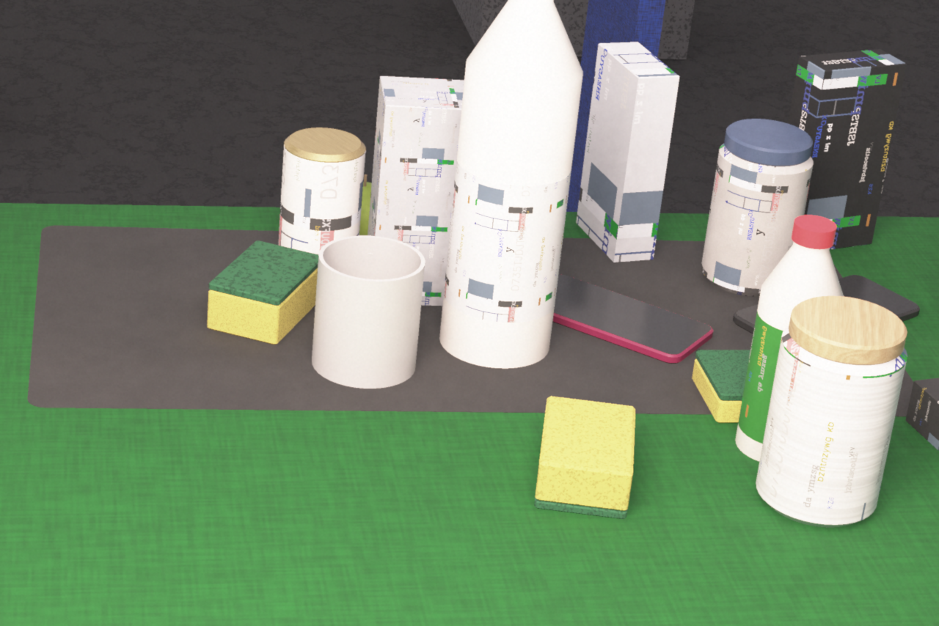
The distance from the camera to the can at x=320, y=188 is 1.7 meters.
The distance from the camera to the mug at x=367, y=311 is 1.6 meters.
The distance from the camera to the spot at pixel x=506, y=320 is 1.6 meters.
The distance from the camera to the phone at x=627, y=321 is 1.7 meters.
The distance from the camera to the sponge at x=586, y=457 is 1.5 meters.
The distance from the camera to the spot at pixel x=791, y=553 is 1.5 meters.
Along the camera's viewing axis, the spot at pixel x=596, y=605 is 1.4 meters out.
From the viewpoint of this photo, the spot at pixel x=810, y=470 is 1.5 meters away.
